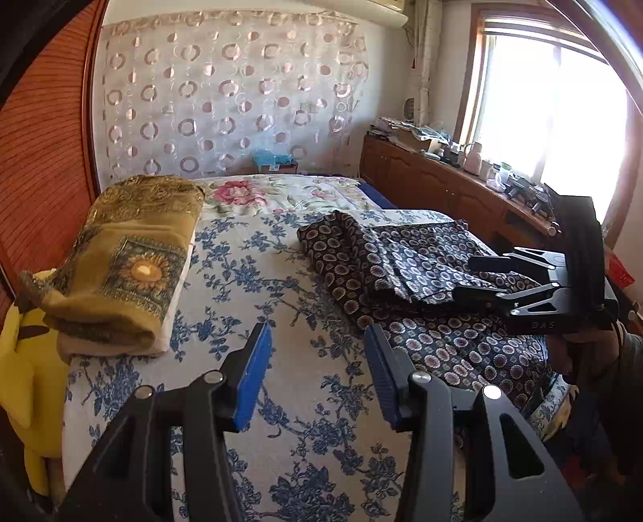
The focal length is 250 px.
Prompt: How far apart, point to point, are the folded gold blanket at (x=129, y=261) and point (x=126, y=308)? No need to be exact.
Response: About 61 mm

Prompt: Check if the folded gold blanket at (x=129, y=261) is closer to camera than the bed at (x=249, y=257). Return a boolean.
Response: True

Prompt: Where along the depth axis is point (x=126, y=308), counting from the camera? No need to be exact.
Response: About 147 mm

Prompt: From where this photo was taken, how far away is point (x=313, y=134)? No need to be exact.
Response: About 1902 mm

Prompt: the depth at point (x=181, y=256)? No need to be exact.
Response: About 237 mm

